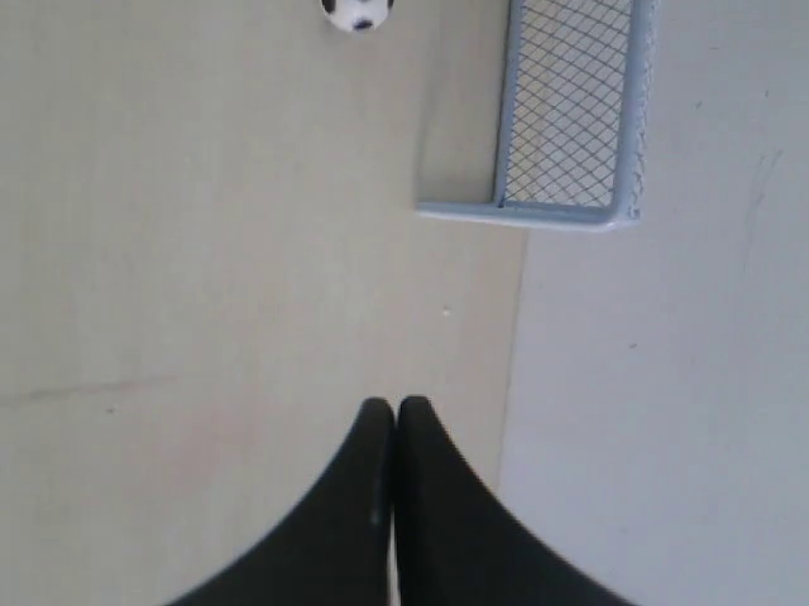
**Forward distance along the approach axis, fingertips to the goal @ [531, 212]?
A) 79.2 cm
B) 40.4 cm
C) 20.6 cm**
C

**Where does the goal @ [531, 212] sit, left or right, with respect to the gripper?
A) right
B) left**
A

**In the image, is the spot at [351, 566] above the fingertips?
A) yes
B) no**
B

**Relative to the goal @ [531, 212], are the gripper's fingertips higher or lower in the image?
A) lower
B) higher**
A

